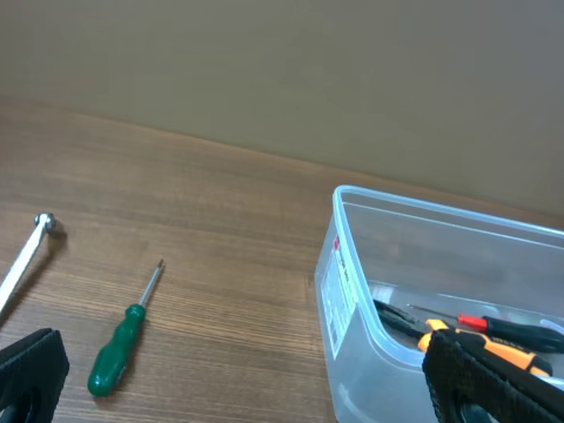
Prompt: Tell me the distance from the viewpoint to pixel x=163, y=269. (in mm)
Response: About 341 mm.

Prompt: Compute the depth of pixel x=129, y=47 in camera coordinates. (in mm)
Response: Estimated at 530 mm.

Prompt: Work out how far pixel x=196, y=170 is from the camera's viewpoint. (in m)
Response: Estimated at 0.510 m.

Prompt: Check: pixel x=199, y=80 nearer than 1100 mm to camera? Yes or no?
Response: yes

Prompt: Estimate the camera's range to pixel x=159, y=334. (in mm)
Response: Somewhere near 282 mm.

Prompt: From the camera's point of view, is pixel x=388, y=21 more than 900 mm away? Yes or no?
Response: no

